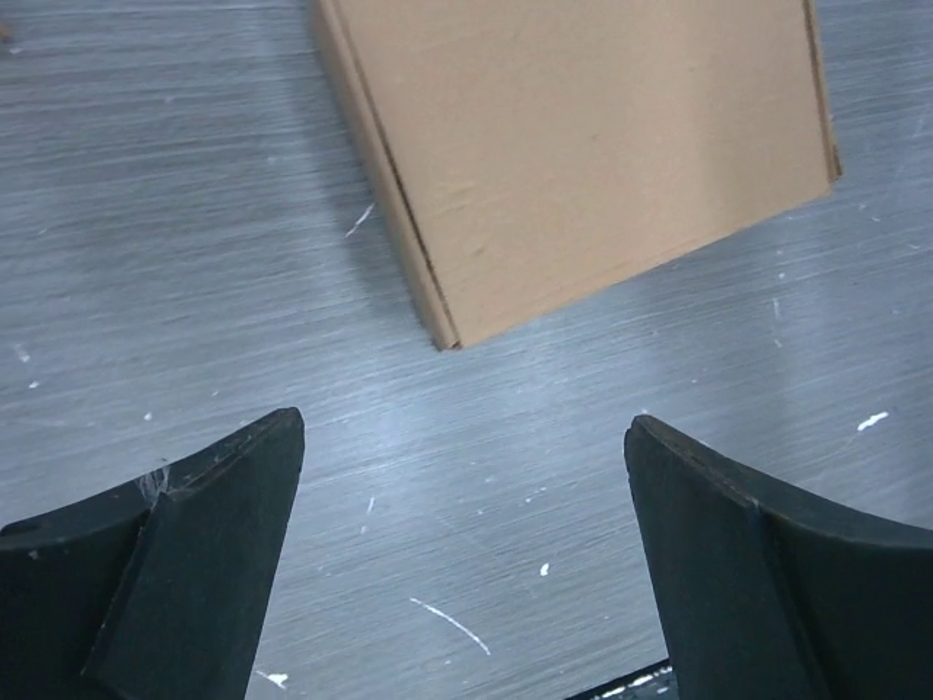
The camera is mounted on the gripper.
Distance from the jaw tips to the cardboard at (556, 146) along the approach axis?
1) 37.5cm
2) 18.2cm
2)

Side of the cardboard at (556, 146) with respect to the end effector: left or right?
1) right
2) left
1)

